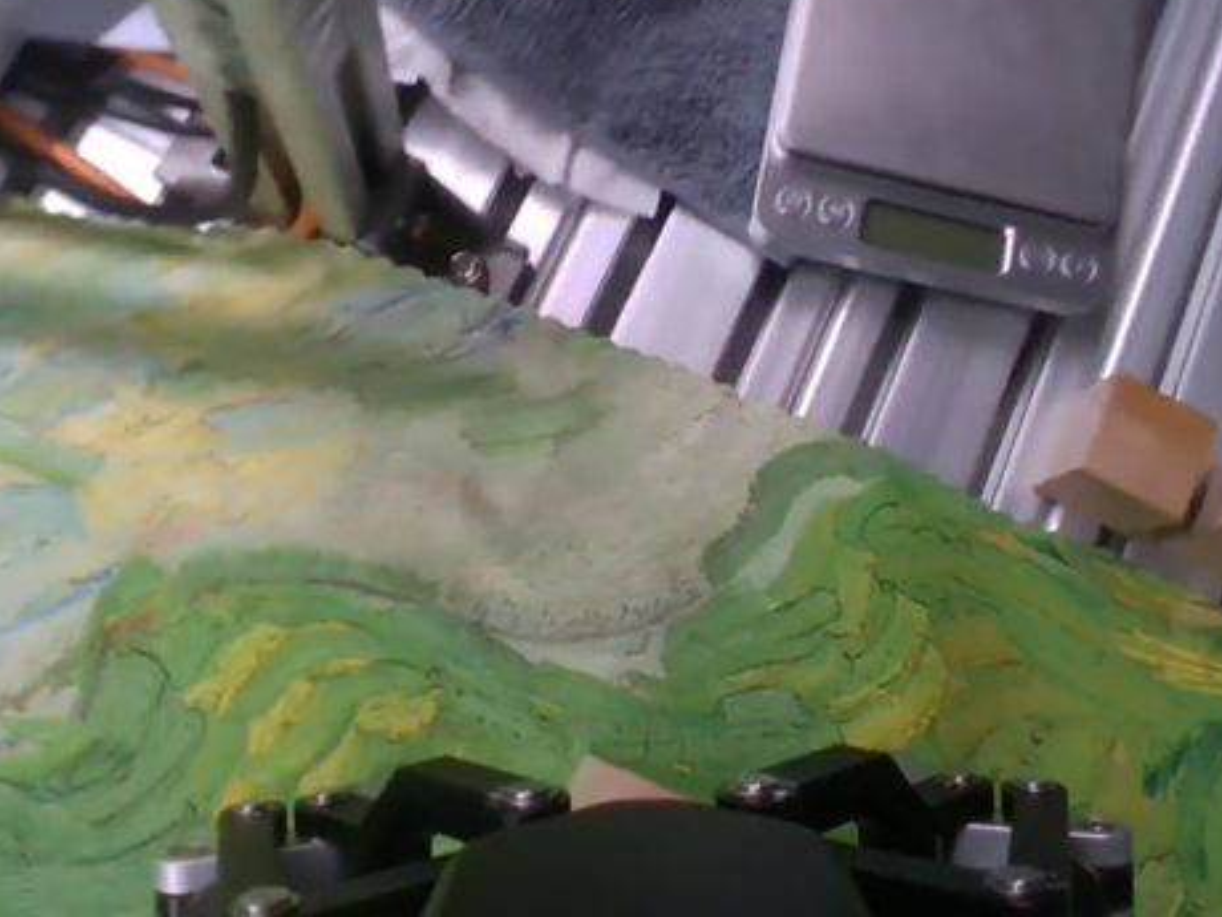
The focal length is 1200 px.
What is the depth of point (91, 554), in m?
0.302
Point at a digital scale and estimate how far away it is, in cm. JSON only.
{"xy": [960, 62], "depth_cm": 34.8}
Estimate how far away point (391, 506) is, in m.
0.315
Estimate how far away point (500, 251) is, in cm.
32.9
